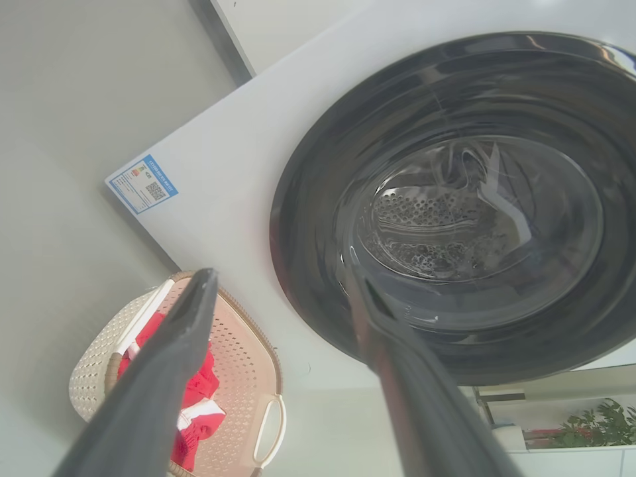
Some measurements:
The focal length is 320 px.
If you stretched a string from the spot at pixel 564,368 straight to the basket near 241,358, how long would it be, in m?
approx. 0.496 m
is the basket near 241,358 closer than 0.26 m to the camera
no
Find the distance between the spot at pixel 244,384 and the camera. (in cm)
approx. 59.4 cm
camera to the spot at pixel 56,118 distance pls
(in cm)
approx. 50.5 cm
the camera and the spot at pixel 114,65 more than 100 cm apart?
no
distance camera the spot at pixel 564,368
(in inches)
approx. 17.9 in
